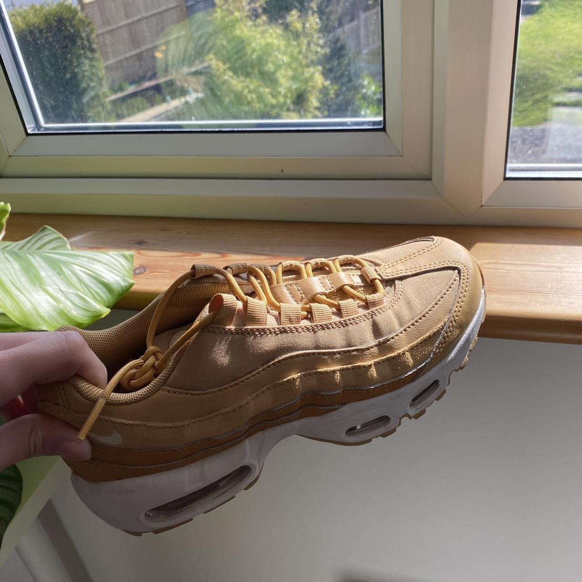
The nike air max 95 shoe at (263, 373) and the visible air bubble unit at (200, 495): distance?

8.4 centimetres

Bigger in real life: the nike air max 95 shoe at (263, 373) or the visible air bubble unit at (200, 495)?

the nike air max 95 shoe

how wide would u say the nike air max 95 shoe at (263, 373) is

10.6 centimetres

